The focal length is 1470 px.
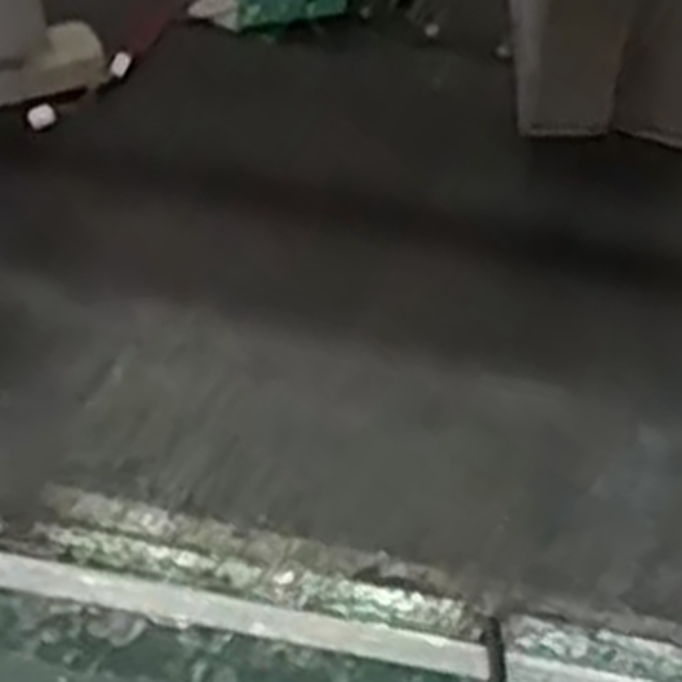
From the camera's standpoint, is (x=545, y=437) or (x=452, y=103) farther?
(x=452, y=103)

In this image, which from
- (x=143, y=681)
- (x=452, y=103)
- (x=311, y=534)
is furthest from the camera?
(x=452, y=103)

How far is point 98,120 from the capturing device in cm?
95.8

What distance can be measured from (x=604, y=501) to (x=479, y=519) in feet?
0.218

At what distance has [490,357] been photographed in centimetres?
81.4

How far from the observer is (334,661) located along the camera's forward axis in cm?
66.4

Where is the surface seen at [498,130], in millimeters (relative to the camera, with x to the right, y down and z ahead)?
(105, -139, 996)

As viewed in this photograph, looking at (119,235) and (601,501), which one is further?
(119,235)

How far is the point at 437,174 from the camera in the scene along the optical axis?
949 mm

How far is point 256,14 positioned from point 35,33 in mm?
173

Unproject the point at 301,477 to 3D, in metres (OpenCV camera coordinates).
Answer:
(-0.020, 0.069, 0.747)

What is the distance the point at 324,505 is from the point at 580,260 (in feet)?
0.871

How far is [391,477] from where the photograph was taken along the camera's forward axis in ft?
2.459

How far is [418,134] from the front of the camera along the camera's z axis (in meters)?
0.977

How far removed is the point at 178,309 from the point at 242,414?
8.4 centimetres

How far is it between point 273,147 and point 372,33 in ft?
0.561

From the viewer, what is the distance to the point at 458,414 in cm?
78.2

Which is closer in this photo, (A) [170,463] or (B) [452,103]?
(A) [170,463]

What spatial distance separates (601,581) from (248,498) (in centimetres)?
18.1

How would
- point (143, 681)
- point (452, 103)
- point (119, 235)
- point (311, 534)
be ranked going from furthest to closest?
point (452, 103) > point (119, 235) > point (311, 534) > point (143, 681)

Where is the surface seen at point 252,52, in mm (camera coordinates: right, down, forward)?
(-59, -195, 1040)

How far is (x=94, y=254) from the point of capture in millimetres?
855

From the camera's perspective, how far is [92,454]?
2.458ft
